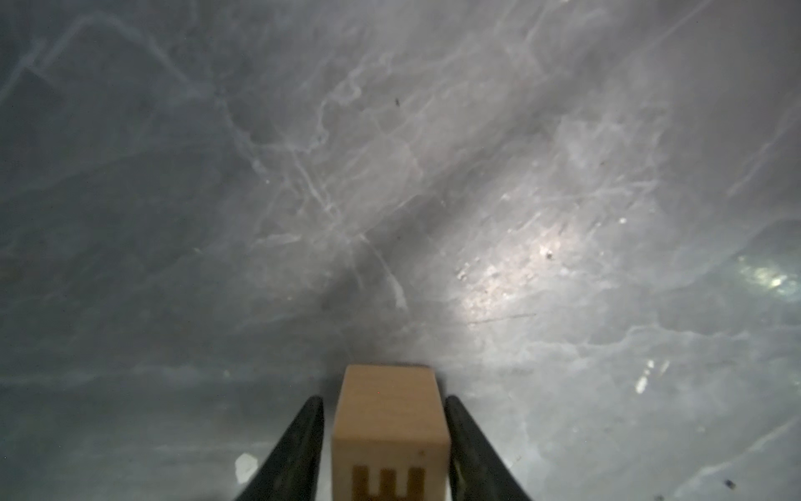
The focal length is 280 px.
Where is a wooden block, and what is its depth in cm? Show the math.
Position in the image: (390, 442)
Opposite edges: (333, 432), (448, 432)
Size in the image = 448 − 333 = 115 px
Actual size ≈ 2.9 cm
Distance from the camera = focal length × actual size ÷ size in the image = 280 × 2.9 ÷ 115 = 7.1 cm
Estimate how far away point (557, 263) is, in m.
0.087
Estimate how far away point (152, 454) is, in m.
0.104
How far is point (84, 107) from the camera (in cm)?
8.0
